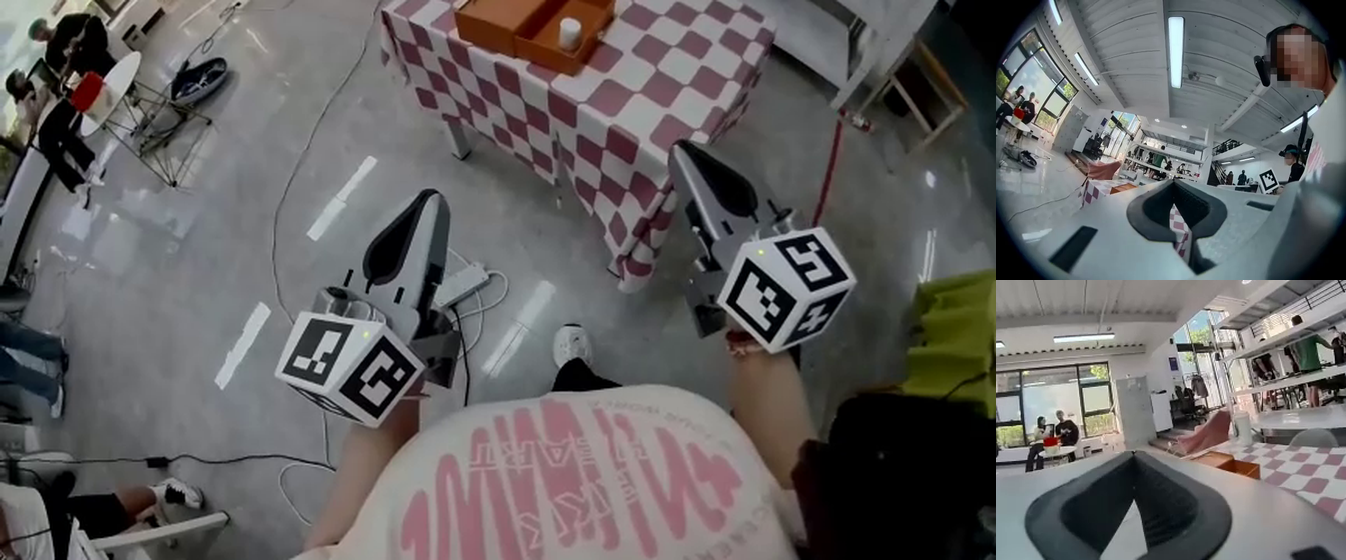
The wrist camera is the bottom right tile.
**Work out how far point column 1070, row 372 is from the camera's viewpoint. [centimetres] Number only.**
420.2

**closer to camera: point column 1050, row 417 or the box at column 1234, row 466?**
box at column 1234, row 466

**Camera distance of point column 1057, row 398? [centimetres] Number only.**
408.9

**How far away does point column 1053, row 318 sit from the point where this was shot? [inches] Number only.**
82.6

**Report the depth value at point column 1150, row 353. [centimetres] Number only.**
493.9

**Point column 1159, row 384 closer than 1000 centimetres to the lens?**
Yes.

